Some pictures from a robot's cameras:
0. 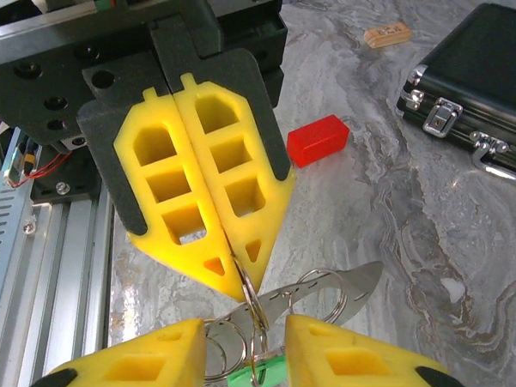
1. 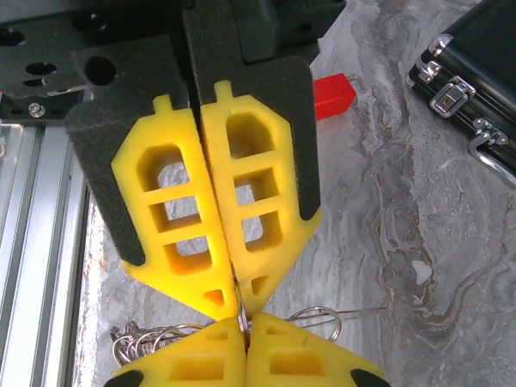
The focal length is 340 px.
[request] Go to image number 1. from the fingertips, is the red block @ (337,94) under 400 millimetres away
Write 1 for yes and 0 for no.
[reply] 1
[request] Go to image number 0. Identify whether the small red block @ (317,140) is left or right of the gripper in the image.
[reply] Right
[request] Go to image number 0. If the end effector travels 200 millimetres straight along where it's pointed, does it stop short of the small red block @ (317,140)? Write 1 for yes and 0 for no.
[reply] 1
